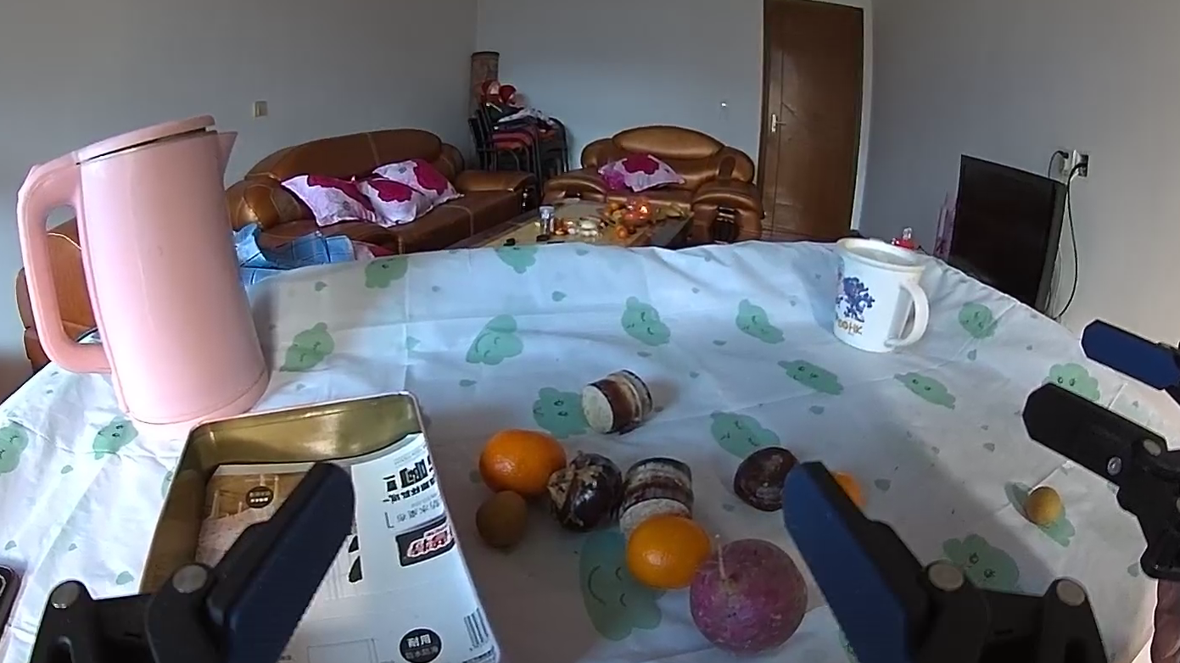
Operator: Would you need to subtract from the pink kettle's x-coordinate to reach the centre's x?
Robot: no
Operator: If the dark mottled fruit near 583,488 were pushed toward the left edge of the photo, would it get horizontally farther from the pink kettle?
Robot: no
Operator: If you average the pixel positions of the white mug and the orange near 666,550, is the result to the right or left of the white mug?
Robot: left
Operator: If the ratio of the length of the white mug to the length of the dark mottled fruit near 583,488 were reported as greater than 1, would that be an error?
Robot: no
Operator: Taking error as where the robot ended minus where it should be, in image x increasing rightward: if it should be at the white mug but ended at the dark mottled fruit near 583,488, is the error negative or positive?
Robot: negative
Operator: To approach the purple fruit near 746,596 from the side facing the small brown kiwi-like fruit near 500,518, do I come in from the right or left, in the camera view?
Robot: left
